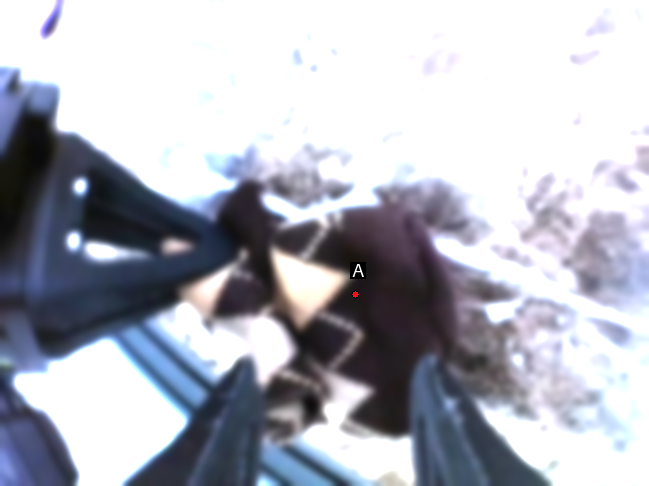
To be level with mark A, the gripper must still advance 0.03m.
